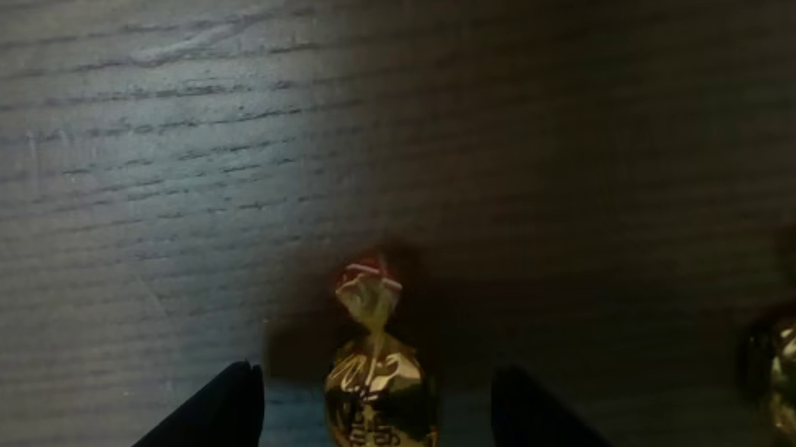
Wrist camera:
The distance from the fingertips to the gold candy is 1cm.
